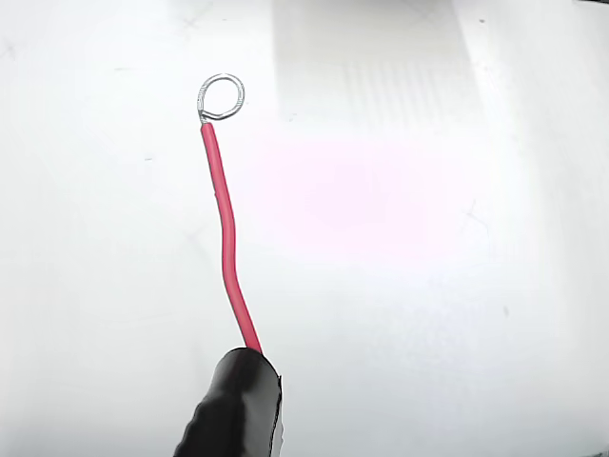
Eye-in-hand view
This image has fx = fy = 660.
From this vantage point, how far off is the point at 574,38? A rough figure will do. 30 centimeters.
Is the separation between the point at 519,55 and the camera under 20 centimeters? No.
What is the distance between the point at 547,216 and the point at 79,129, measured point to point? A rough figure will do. 21 centimeters.
